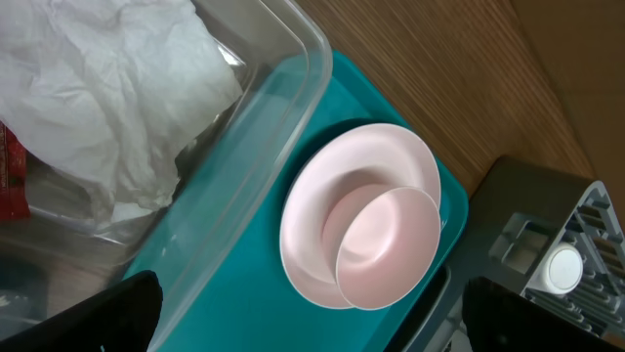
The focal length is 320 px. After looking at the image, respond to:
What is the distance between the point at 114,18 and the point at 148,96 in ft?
0.14

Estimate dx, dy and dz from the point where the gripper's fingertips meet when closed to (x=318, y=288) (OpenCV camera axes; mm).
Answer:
(6, 76, 216)

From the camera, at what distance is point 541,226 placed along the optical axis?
336 millimetres

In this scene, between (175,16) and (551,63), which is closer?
(175,16)

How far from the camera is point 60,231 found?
209mm

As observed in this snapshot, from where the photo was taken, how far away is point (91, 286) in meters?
0.23

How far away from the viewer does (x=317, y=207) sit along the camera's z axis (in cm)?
29.4

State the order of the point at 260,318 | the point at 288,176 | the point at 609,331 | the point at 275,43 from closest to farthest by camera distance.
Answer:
the point at 275,43 < the point at 288,176 < the point at 260,318 < the point at 609,331

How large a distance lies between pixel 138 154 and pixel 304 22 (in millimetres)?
152

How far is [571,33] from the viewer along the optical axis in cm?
34.4

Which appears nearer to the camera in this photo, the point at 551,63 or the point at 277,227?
the point at 277,227

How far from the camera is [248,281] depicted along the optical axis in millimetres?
286

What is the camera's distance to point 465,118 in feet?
1.20

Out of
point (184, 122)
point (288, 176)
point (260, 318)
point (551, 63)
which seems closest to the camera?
point (184, 122)

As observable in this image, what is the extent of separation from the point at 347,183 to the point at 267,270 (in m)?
0.11

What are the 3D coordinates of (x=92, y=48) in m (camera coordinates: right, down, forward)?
(-0.113, -0.065, 0.160)

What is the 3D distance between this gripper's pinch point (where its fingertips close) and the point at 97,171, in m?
0.15

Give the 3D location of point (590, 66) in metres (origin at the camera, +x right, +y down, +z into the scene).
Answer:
(0.323, -0.128, 0.366)

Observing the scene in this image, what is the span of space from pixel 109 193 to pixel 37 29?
88 millimetres

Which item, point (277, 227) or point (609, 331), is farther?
point (609, 331)

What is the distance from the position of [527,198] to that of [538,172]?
37 millimetres

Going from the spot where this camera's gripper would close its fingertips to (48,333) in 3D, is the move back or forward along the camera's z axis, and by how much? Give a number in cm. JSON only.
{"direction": "back", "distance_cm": 3.7}

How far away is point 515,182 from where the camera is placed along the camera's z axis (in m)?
0.38

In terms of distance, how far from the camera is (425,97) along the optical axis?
33.0 centimetres

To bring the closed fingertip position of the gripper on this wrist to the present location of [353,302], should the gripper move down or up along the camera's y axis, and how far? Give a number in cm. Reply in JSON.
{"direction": "down", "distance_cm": 8.2}

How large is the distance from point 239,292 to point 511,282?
0.915 ft

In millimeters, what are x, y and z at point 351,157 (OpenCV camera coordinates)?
(35, -18, 297)
